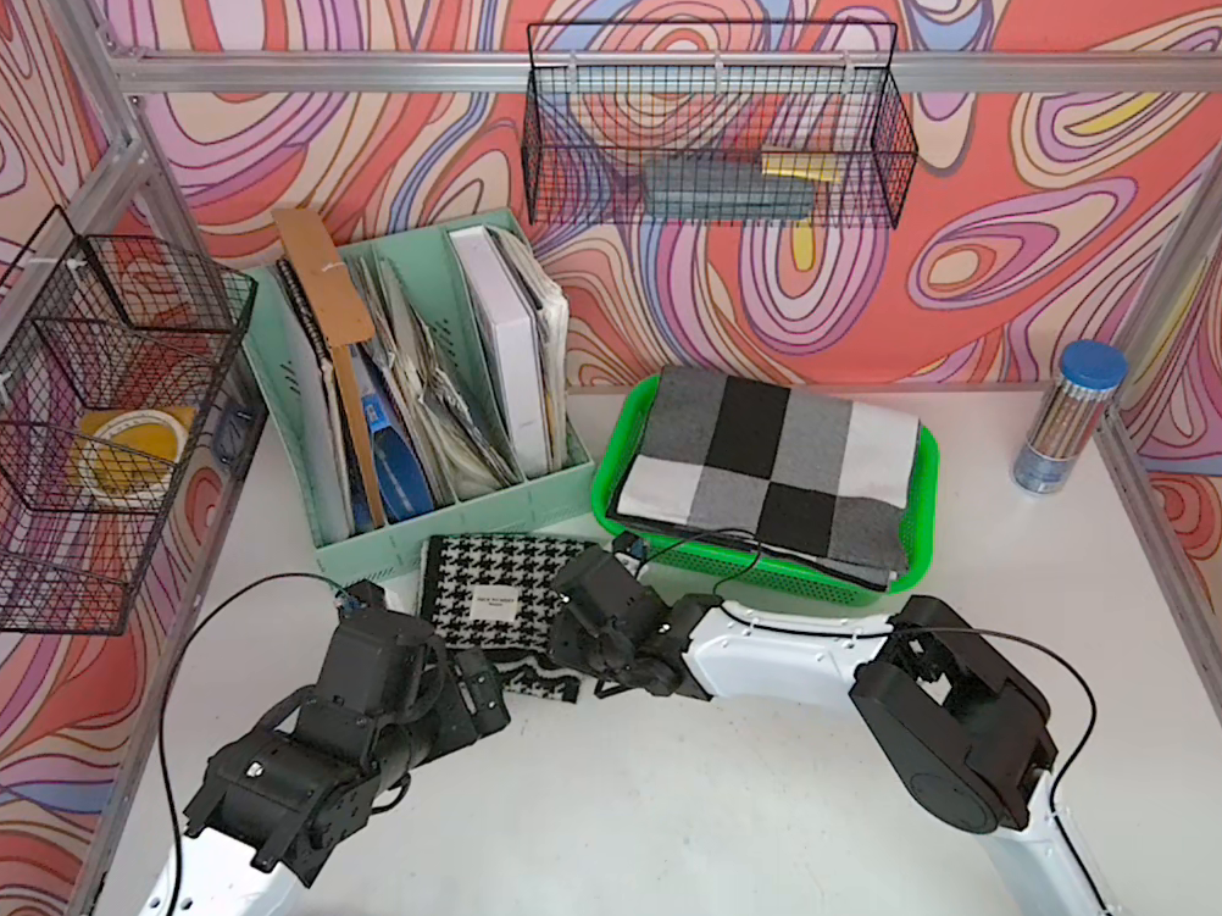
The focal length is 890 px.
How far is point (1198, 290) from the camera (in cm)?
108.5
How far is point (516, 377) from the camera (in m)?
0.983
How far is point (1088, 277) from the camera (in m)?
1.136
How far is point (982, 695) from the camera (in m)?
0.572
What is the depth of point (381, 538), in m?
0.977
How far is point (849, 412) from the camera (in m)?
1.022
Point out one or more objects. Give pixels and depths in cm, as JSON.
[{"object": "clear tube with blue cap", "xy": [1090, 371], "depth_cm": 98.0}, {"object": "white binder", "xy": [466, 464], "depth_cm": 105.5}, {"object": "brown cardboard folder", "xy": [348, 327], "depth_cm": 81.2}]
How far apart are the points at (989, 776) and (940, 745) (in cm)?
3.4
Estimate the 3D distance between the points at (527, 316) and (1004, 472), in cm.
63.7
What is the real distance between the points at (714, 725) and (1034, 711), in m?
0.409
